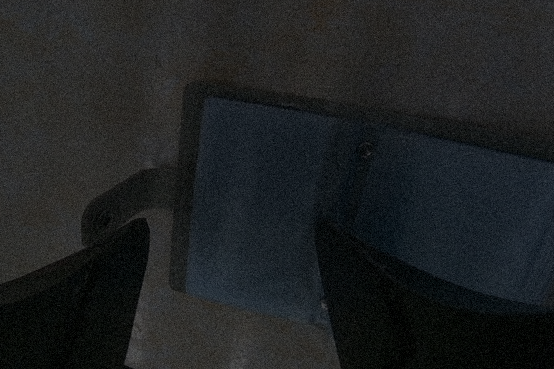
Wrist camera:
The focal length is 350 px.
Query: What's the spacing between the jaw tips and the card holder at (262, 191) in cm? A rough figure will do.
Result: Around 2 cm
